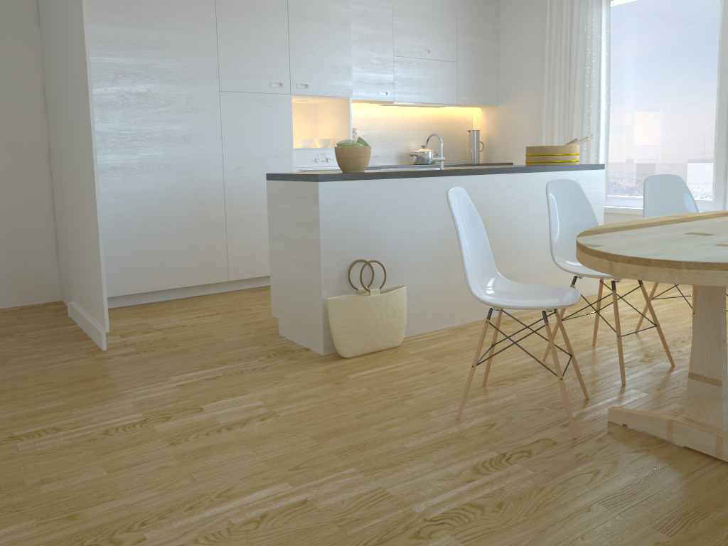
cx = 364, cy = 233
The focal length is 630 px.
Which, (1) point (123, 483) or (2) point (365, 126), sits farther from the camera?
(2) point (365, 126)

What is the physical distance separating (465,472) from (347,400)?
2.47ft

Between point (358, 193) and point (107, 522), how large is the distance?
78.3 inches

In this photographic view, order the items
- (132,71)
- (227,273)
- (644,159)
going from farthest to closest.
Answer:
(644,159), (227,273), (132,71)

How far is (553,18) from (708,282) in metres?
4.84

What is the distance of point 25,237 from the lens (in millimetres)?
4611

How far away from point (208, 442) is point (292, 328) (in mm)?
1294

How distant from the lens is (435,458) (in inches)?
84.6

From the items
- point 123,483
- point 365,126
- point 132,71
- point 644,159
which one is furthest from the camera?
point 365,126

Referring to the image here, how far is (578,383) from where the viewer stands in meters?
2.83

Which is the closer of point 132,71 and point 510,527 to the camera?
point 510,527

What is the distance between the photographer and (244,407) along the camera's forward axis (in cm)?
264

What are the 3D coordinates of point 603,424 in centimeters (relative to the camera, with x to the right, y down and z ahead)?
(91, 73, 240)

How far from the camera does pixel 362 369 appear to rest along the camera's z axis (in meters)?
3.08

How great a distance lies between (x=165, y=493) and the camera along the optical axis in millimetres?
1959

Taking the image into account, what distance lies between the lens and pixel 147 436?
2370mm

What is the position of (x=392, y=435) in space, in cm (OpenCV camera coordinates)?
(11, 75, 234)

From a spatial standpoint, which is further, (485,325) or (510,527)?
(485,325)

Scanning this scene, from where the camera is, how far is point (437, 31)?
6126 millimetres

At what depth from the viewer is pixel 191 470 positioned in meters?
2.10

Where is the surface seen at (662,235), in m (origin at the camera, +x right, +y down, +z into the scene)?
(1.07, 0.01, 2.26)

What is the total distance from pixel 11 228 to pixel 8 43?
1310 millimetres

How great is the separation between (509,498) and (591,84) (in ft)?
15.1
